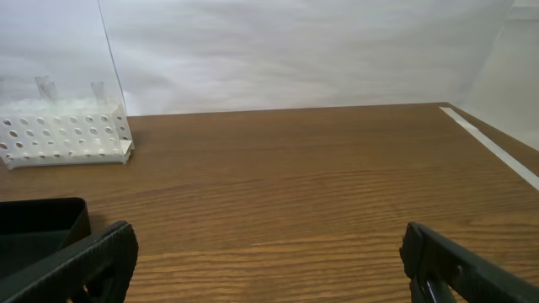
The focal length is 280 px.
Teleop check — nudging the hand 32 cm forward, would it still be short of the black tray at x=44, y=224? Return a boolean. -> false
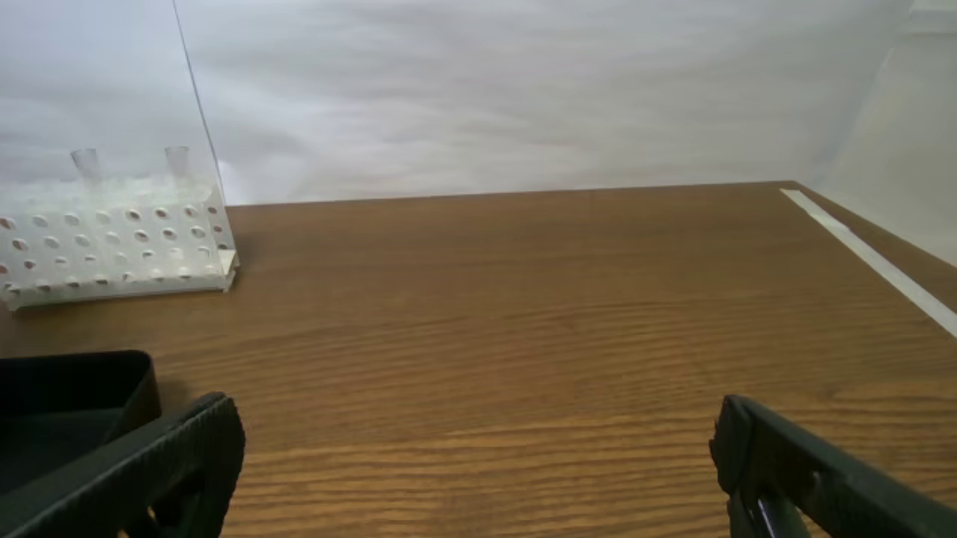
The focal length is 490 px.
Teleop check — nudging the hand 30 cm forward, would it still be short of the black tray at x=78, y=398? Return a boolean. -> false
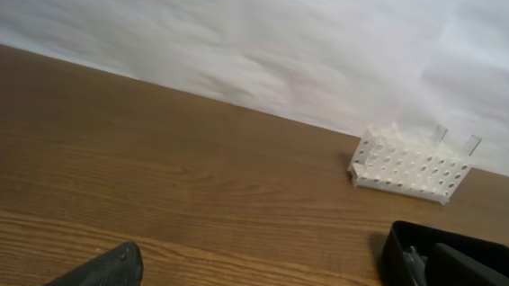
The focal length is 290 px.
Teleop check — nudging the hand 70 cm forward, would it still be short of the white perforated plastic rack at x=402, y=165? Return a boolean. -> false
